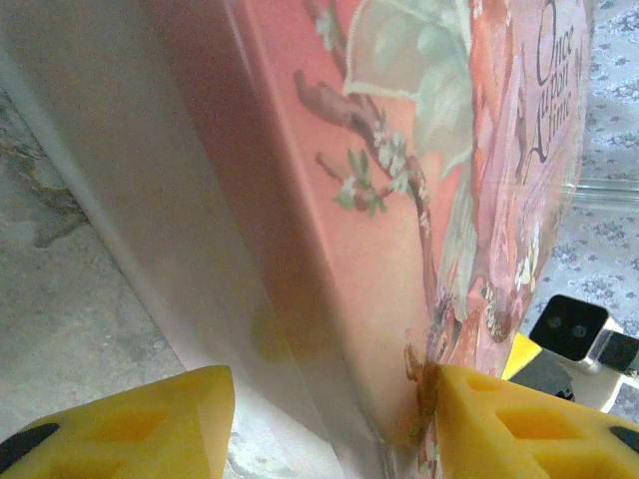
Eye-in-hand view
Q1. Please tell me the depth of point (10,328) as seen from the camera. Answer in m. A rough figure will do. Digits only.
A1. 0.10

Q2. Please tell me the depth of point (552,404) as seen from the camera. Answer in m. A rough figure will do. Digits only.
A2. 0.07

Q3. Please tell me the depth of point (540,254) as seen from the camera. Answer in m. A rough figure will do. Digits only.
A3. 0.18

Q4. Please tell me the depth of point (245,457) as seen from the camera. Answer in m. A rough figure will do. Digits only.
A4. 0.16

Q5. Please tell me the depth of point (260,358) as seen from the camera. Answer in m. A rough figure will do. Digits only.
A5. 0.09

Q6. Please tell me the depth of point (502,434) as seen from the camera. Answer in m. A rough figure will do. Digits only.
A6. 0.06

